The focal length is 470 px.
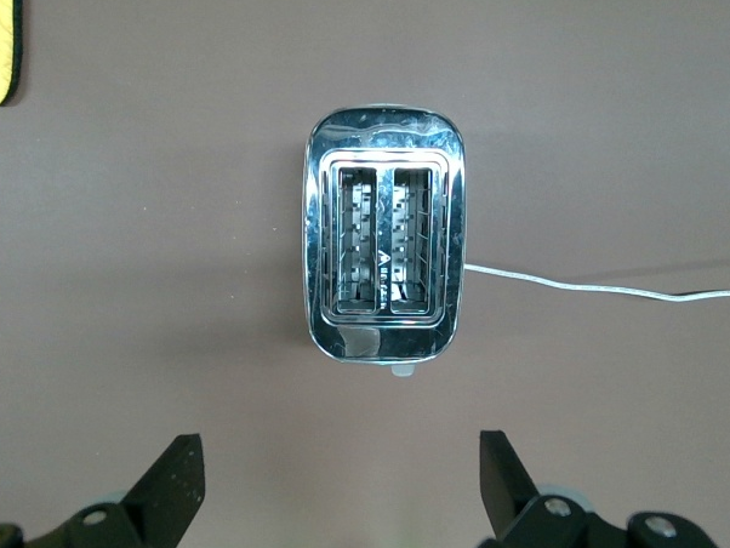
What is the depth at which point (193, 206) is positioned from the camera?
61.9 cm

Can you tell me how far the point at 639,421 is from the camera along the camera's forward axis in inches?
26.16

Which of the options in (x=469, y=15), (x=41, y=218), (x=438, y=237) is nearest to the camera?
(x=438, y=237)

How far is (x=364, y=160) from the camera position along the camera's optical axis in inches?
17.07

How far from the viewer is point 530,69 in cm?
59.1

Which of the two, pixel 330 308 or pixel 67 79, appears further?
pixel 67 79

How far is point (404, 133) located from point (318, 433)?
0.442m

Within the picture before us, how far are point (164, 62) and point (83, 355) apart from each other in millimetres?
410

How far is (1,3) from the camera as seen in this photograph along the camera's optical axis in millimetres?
577

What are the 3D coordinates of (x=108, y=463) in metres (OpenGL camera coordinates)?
(-0.369, -0.274, -0.679)

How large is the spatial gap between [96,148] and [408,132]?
1.408ft

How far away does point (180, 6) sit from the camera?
0.584 m

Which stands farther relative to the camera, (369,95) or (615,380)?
(615,380)

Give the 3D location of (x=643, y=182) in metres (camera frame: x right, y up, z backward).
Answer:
(0.370, 0.122, -0.612)

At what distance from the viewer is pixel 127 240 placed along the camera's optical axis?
626 mm

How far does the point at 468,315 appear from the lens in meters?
0.642

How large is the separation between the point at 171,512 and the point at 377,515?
0.636 metres

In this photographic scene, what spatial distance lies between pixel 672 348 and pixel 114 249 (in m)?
0.779

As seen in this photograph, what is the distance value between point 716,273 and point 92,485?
932mm

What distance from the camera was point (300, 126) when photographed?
1.982 feet

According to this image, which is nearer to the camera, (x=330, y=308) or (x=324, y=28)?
(x=330, y=308)

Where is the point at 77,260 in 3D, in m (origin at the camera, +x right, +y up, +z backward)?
(-0.385, 0.019, -0.630)

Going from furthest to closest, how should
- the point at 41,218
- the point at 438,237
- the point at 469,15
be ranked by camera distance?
1. the point at 41,218
2. the point at 469,15
3. the point at 438,237
